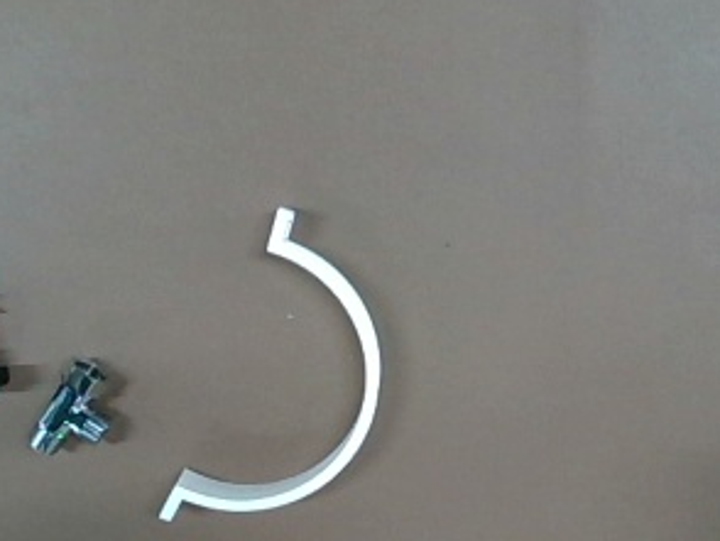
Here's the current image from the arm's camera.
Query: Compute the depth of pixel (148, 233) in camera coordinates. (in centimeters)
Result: approximately 55.6 cm
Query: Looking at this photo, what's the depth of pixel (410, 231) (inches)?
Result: approximately 21.7 in
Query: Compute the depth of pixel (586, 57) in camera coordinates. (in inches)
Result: approximately 21.2 in
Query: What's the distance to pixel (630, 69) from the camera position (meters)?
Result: approximately 0.539 m
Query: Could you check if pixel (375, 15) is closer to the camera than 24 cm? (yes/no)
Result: no
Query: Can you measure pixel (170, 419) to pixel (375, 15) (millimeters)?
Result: approximately 264 mm
